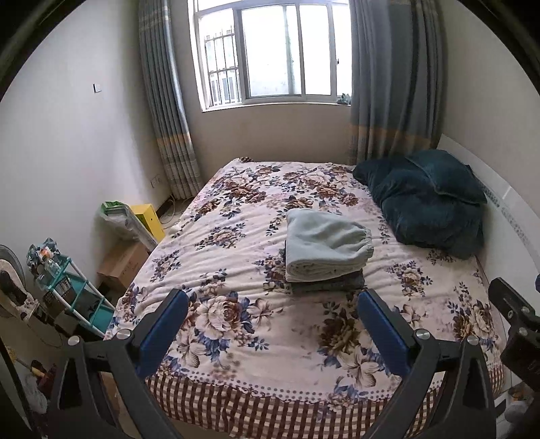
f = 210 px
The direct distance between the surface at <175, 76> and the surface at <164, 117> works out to 49 cm.
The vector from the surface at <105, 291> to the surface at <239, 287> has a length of 154 cm.
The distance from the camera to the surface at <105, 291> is 135 cm.
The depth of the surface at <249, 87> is 174 cm.
